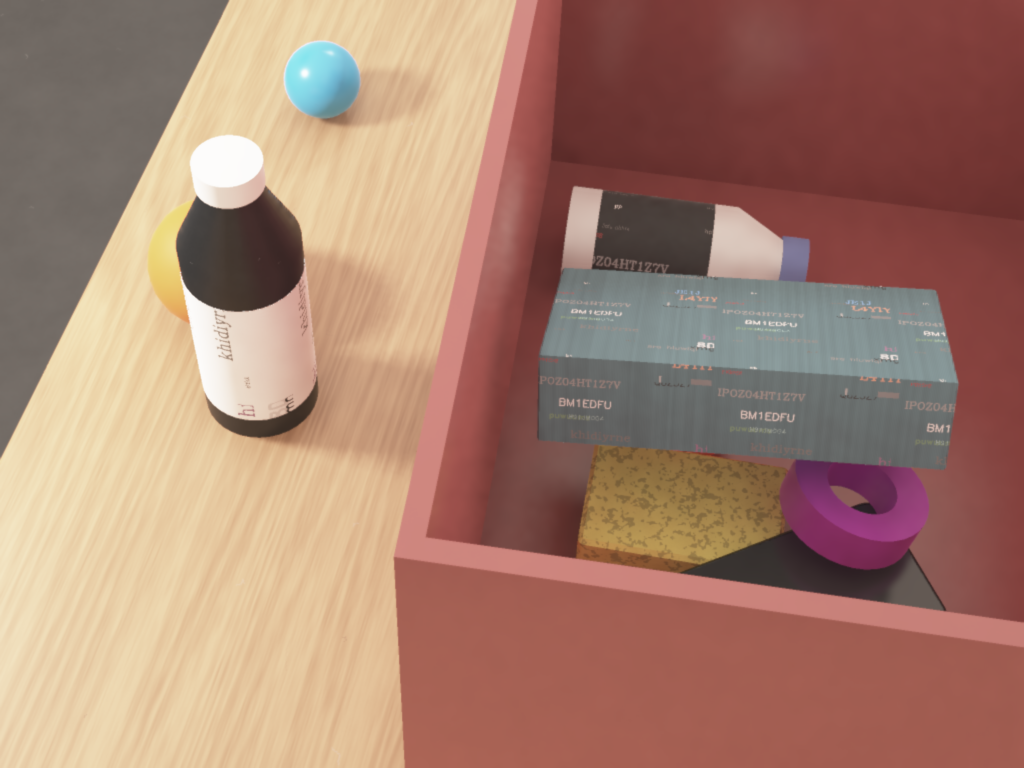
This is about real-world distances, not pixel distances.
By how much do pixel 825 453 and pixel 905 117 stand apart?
0.859 ft

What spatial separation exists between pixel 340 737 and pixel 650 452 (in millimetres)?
189

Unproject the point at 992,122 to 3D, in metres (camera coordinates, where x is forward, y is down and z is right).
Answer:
(0.838, -0.135, 0.249)

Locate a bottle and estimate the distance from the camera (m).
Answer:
(676, 238), 0.808 m

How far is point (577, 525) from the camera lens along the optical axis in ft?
2.507

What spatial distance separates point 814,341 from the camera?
66.9 cm

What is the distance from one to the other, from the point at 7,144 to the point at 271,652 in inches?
47.49

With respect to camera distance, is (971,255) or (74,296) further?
(74,296)

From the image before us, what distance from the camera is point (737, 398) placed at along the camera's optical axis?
0.652 meters

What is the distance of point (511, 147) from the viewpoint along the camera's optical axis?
2.064ft

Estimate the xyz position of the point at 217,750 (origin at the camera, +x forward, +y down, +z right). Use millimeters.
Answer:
(694, 157, -126)

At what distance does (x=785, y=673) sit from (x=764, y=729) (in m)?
0.042

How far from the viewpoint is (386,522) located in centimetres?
76.5

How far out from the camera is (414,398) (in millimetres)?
809

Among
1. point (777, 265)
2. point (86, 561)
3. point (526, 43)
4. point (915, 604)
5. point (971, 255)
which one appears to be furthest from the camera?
point (971, 255)

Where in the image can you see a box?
(748,368)

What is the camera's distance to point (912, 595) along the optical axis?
2.277 ft

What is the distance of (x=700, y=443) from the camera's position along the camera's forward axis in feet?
2.179

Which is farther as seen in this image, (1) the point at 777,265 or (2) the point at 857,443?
(1) the point at 777,265
